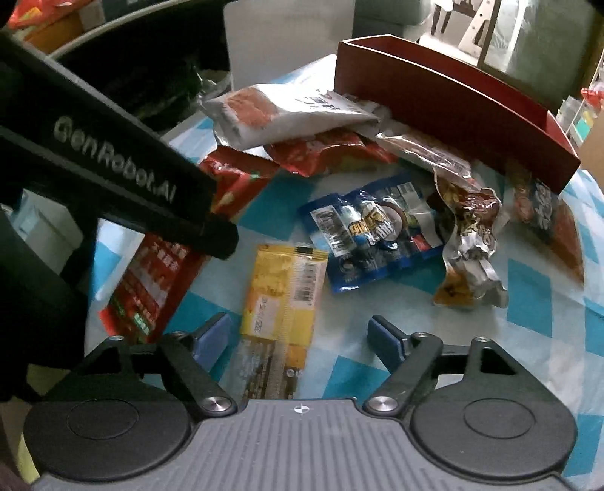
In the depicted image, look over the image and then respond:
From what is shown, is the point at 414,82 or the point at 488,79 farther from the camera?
the point at 488,79

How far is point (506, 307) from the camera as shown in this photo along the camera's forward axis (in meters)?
0.151

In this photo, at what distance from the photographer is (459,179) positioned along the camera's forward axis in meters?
0.176

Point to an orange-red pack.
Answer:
[547, 219]

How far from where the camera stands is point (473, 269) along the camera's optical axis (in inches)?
6.02

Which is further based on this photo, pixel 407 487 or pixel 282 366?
pixel 282 366

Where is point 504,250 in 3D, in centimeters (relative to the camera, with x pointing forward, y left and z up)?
(18.4, -16.2, 0.5)

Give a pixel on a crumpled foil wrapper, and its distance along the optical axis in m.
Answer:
(467, 257), 0.156 m

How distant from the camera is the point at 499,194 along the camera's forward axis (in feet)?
0.710

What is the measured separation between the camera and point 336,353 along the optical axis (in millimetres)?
145

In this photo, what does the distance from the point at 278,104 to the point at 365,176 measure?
0.088m

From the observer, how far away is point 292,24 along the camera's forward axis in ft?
1.506

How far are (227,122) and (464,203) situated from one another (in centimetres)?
17.3

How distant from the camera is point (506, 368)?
0.210 feet

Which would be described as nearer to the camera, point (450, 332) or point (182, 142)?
point (450, 332)

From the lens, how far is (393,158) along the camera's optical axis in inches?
7.90

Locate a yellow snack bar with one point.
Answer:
(283, 299)

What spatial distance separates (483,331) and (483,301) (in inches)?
0.79

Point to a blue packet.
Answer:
(373, 234)

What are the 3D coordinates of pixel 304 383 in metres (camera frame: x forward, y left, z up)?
(0.135, -0.001, -0.066)

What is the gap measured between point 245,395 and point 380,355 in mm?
70
